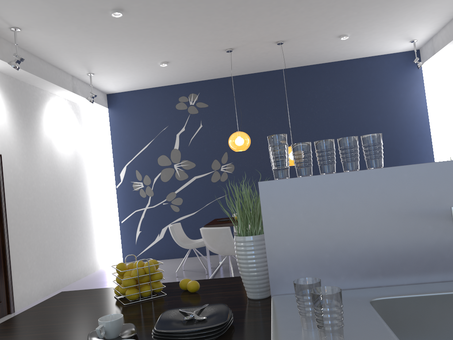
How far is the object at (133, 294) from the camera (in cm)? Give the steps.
Opposite edges: (125, 294), (139, 294)
Real size ≈ 6.0 cm
Size in the image = 139 − 125 = 14 px
Focal length ≈ 390 px
Depth = focal length × real size / size in the image = 390 × 6.0 / 14 = 167.1 cm
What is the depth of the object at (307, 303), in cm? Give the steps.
Opposite edges: (305, 277), (312, 330)
Real size ≈ 13.7 cm
Size in the image = √((312 − 305)² + (330 − 277)²) = 53 px
Depth = focal length × real size / size in the image = 390 × 13.7 / 53 = 100.8 cm
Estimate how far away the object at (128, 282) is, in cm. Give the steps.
Opposite edges: (122, 282), (136, 282)
Real size ≈ 6.2 cm
Size in the image = 136 − 122 = 14 px
Depth = focal length × real size / size in the image = 390 × 6.2 / 14 = 172.7 cm
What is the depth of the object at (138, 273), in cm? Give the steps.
Opposite edges: (130, 274), (145, 274)
Real size ≈ 6.3 cm
Size in the image = 145 − 130 = 15 px
Depth = focal length × real size / size in the image = 390 × 6.3 / 15 = 163.8 cm
